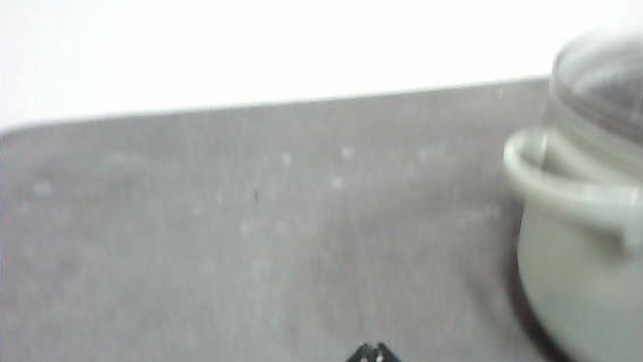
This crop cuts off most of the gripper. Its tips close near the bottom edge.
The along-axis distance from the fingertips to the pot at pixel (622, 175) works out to 9.0 cm.
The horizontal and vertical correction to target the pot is 9.9 cm right and 2.9 cm up.
